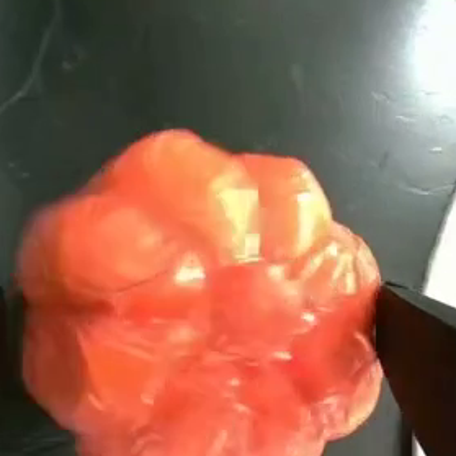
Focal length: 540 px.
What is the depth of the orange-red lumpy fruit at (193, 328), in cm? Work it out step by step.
Real size ~ 6.8 cm
Edge pixels: (62, 426), (336, 222)
Apparent size = sqrt((336 - 62)**2 + (426 - 222)**2) = 342 px
Distance = focal length * real size / apparent size = 540 * 6.8 / 342 = 10.7 cm
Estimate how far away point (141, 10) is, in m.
0.17
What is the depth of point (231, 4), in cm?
18.1
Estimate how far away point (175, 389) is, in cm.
10.0
